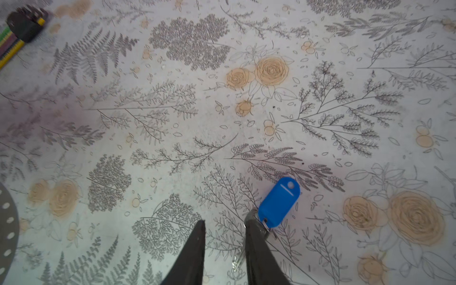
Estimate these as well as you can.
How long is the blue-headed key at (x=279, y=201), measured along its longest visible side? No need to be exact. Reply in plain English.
Somewhere around 48 mm.
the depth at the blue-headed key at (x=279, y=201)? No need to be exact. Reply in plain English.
The camera is 149 mm from the blue-headed key at (x=279, y=201).
